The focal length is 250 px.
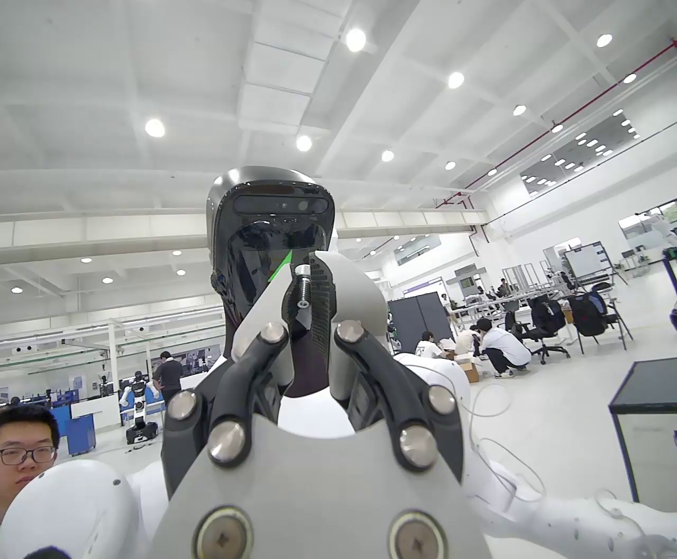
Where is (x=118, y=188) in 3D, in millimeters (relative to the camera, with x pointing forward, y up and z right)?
(4378, 1451, -3596)

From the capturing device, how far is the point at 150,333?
585.8 centimetres

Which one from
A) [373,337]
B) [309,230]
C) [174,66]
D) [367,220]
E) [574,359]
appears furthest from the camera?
[367,220]

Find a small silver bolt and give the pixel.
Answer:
(302, 291)

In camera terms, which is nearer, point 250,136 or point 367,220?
point 250,136

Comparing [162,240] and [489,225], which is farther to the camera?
[489,225]

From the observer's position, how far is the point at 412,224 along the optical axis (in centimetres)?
672.3

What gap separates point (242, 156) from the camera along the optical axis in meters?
4.511

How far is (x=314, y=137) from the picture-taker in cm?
449.3

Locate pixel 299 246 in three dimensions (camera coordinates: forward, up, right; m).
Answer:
(0.320, 0.030, -0.033)

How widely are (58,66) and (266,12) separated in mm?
2549

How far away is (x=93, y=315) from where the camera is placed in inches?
229.09

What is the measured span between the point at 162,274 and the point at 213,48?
16.250ft

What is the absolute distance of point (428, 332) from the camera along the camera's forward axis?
12.622 ft

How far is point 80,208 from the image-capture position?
4.541 meters

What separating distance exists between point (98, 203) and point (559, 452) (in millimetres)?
6928

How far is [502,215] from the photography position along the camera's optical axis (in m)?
6.688

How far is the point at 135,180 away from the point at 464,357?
19.458 feet
